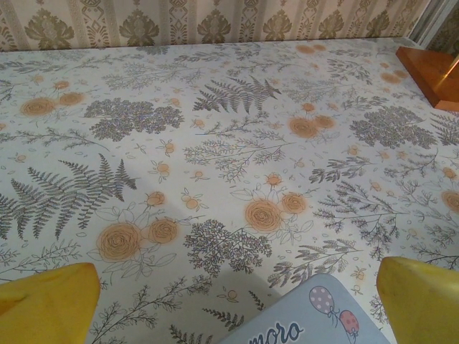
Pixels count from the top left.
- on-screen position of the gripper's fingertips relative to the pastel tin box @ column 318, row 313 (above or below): above
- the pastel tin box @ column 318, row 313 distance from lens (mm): 171
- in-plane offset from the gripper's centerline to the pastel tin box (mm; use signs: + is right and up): (+51, -81)
